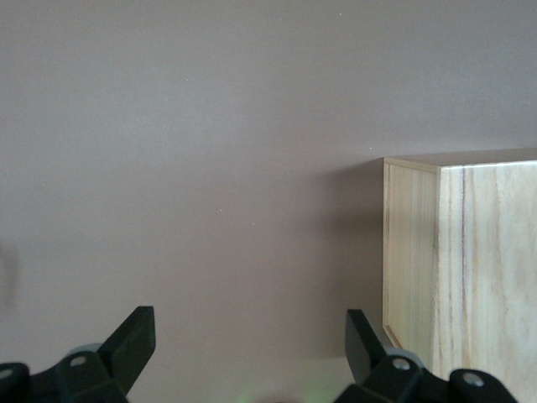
Estimate how far the box at column 461, row 269 sits to the left or right of the gripper tips. Write numbers in words.
Twenty-five centimetres to the right
Still short of the box at column 461, row 269 after the jaws advance 10 centimetres straight ahead? True or false?
True
